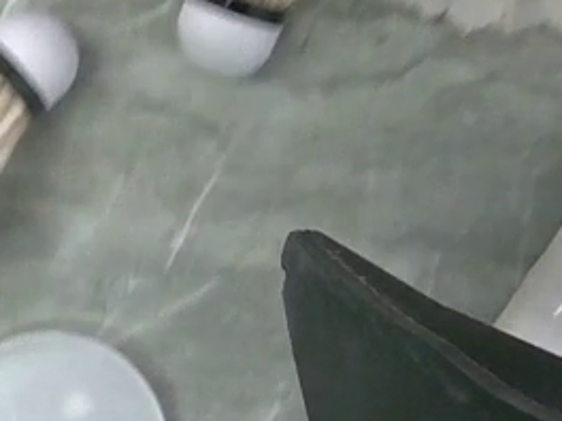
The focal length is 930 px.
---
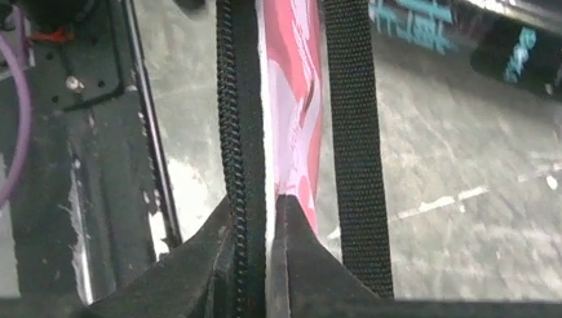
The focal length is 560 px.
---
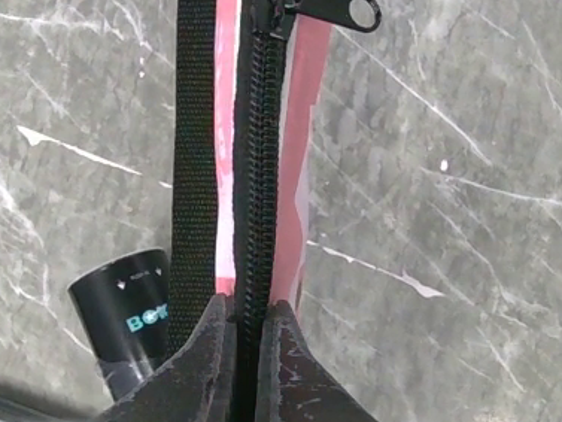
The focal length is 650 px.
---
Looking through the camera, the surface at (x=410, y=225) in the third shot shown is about 444 mm away.
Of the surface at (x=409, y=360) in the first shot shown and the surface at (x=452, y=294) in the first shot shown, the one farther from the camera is the surface at (x=452, y=294) in the first shot shown.
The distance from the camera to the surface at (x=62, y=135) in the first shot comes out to 260 mm.
